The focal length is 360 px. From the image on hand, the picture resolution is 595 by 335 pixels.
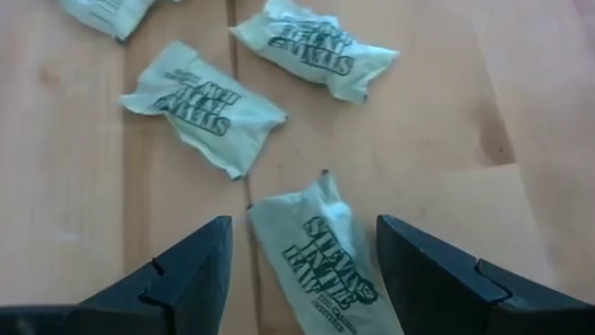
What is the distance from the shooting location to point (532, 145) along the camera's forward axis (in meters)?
0.12

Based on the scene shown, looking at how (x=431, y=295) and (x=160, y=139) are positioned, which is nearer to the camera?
(x=431, y=295)

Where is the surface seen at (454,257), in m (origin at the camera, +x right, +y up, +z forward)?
(0.035, -0.020, 0.081)

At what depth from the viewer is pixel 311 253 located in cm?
10.8

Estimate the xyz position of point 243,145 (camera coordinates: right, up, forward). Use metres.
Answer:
(-0.018, 0.007, 0.117)

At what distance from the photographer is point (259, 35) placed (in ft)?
0.42

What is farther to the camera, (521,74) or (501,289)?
(521,74)

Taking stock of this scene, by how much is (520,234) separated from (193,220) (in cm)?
10.1

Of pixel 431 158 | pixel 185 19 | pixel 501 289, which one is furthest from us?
pixel 185 19

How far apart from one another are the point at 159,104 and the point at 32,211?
0.06 metres

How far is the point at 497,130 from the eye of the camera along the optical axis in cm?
11.7

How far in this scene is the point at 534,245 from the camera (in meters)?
0.11

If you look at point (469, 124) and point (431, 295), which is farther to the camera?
point (469, 124)

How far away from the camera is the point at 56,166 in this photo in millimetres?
126

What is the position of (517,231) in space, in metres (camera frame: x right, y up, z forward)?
(0.065, -0.019, 0.109)

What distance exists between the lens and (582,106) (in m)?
0.12

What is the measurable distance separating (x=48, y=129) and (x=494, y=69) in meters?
0.16

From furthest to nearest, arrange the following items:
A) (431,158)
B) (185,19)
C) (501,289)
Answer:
(185,19) > (431,158) > (501,289)

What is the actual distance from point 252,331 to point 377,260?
0.04m

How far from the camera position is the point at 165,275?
0.219 ft

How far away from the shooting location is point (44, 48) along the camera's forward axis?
14.1 centimetres

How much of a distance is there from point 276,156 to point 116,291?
7.0 cm

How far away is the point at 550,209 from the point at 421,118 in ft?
0.15
